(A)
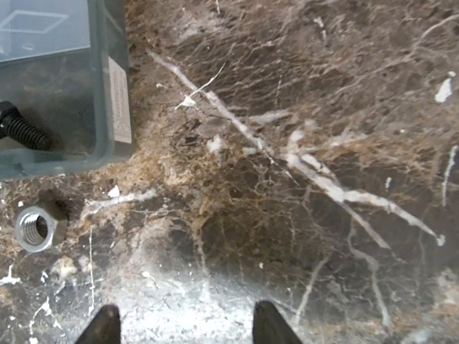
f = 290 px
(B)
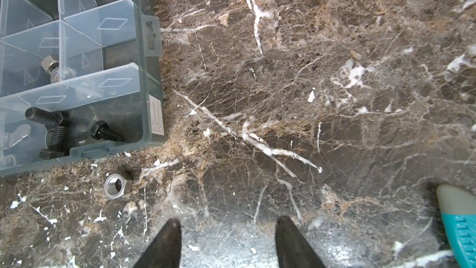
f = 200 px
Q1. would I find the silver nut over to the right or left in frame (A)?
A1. left

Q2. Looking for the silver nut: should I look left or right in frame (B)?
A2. left

